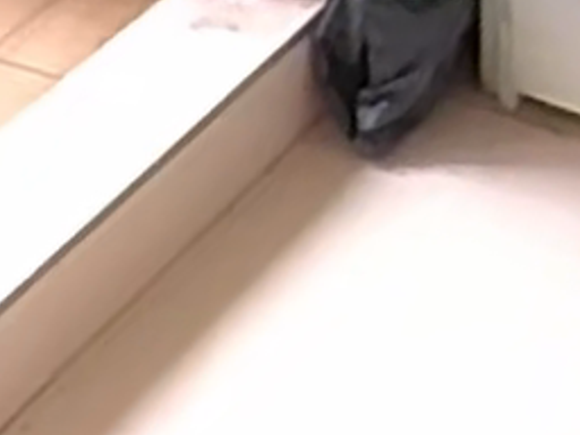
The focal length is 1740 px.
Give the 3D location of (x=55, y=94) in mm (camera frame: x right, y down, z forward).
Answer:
(-168, -88, 1240)

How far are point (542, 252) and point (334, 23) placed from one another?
225 mm

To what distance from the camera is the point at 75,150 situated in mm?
1188

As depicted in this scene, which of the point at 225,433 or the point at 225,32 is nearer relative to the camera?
the point at 225,433

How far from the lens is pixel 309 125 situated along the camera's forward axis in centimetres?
131.0

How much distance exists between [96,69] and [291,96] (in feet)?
0.48

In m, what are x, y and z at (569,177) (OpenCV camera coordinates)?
(0.202, -0.029, 1.271)

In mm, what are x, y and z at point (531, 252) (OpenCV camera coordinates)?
(169, 25, 1228)

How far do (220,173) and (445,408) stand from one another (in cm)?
25.3

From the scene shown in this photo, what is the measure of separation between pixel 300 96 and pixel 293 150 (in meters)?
0.04

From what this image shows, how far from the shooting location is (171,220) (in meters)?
1.22

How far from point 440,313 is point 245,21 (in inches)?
10.61

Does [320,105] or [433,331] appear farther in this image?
[320,105]

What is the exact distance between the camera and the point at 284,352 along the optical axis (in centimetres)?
116.7

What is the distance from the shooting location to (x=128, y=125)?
1.20 m

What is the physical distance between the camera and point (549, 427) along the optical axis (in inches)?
43.27

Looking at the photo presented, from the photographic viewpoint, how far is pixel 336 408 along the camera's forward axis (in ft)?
3.70

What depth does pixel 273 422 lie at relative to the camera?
44.07 inches

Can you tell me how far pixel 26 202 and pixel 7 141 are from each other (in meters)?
0.09

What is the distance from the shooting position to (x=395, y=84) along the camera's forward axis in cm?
126.1
